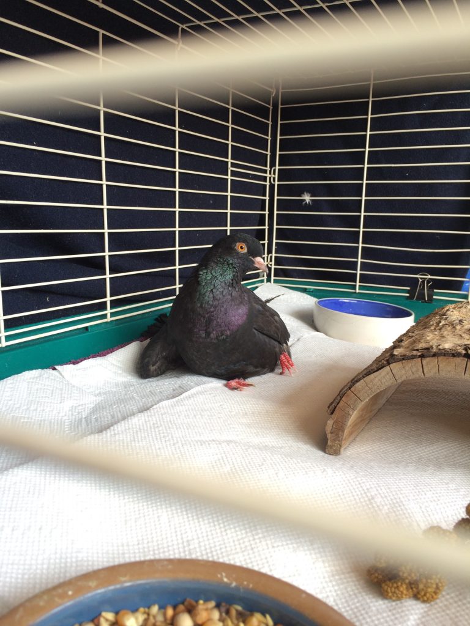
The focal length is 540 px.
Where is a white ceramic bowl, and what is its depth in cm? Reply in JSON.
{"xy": [361, 320], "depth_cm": 66.4}
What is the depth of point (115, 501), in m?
0.34
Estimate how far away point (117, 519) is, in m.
0.34
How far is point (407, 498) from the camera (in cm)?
34.9
